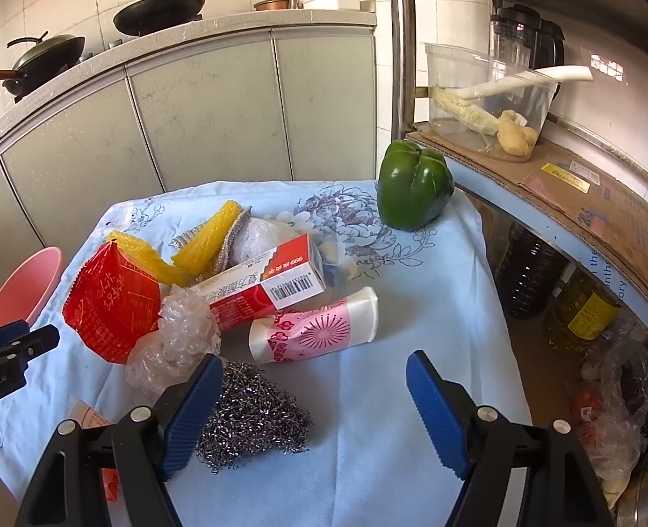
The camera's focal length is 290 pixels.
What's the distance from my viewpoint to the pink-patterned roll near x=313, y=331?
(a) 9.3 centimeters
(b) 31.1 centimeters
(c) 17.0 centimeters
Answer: c
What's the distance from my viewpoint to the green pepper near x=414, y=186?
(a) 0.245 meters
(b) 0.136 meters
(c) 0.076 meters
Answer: a
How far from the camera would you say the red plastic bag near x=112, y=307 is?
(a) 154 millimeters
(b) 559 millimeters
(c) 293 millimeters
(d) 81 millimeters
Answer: a
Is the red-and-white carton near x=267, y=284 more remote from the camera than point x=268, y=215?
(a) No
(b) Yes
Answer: a
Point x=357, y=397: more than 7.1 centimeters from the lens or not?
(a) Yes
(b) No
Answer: a
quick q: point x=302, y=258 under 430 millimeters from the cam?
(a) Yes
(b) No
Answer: a
